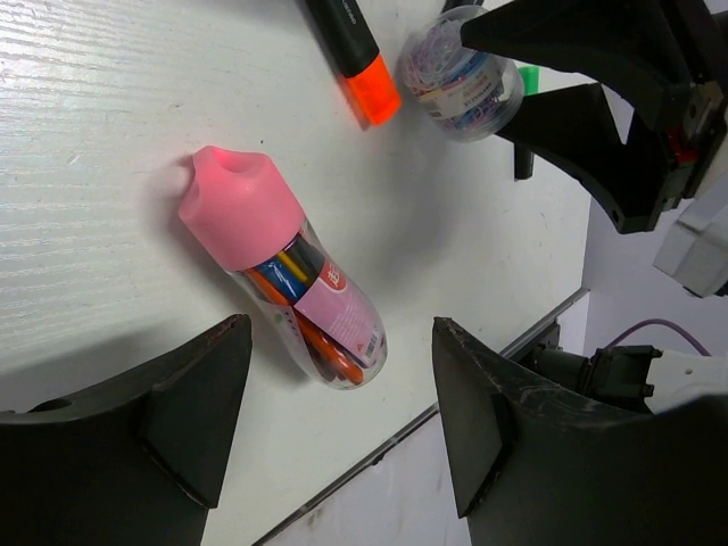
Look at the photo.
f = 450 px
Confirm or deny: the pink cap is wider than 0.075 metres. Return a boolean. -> false
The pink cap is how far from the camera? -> 0.161 metres
